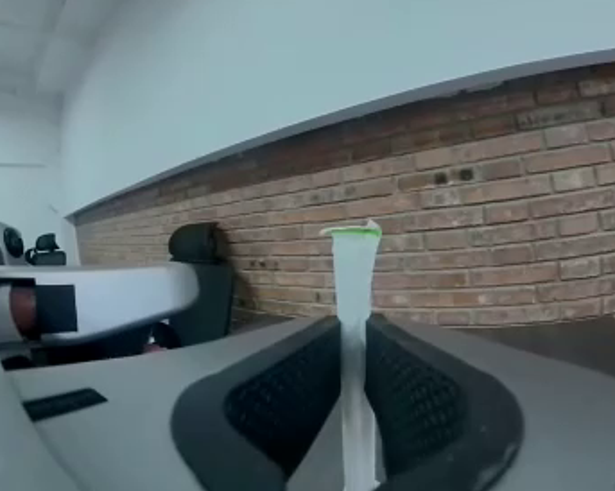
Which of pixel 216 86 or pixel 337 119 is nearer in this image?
pixel 337 119

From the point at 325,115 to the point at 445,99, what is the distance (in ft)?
1.08

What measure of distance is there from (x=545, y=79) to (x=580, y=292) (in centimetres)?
54.7

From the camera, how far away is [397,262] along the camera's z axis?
75.8 cm

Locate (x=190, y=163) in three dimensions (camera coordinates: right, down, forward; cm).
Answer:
(-50.0, -32.4, 108.3)

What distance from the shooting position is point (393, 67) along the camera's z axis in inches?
20.41

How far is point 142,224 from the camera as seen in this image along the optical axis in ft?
5.66

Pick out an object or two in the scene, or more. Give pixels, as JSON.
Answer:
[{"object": "white straw", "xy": [354, 386]}]

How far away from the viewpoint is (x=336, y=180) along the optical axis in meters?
0.82

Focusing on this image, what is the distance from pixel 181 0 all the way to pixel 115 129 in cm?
98.0

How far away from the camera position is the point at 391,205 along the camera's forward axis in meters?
0.73

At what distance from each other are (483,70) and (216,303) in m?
1.12

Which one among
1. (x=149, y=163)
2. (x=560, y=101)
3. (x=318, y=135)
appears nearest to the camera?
(x=560, y=101)

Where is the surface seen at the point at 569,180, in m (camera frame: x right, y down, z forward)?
(0.612, -0.123, 0.447)

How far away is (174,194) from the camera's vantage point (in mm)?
1403

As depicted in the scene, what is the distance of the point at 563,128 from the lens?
1.385ft

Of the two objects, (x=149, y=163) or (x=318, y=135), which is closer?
(x=318, y=135)

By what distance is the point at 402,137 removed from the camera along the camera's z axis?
26.23 inches
